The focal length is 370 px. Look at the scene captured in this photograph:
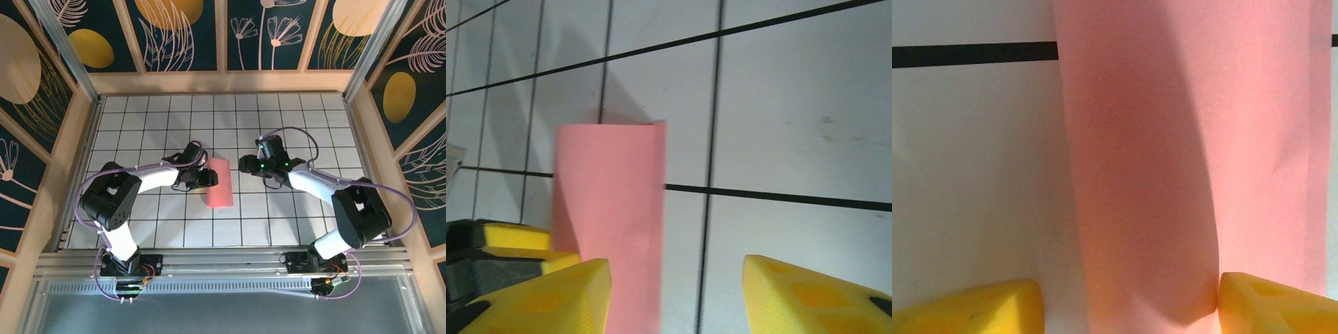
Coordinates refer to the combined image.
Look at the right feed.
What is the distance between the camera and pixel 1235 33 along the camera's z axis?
96 mm

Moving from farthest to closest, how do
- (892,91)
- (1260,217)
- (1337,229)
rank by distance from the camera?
(1337,229), (1260,217), (892,91)

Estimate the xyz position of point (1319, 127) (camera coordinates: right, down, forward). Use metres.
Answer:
(0.067, -0.013, 0.121)

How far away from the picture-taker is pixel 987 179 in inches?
3.19

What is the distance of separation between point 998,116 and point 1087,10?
30 millimetres

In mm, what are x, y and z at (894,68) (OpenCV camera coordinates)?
(-42, -19, 69)

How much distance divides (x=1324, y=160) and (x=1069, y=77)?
0.309 feet

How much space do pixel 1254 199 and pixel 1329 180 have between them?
37 millimetres

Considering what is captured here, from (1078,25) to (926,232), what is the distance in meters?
0.055

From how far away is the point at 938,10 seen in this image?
0.231ft

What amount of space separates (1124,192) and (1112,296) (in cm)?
2.8

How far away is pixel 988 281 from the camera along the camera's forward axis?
3.39 inches

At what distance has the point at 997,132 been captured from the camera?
0.080m

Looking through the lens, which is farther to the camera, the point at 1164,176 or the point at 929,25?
the point at 1164,176

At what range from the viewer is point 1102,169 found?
90 millimetres

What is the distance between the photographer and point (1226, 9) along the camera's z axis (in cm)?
9.3

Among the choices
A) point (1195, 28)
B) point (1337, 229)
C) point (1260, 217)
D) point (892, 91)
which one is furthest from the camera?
point (1337, 229)

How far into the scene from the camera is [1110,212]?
0.305ft

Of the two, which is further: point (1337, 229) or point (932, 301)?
point (1337, 229)

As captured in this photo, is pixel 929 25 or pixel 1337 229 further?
pixel 1337 229

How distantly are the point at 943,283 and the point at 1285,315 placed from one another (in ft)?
0.231

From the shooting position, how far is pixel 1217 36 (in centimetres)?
9.4

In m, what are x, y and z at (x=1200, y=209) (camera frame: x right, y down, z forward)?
(0.024, 0.012, 0.103)
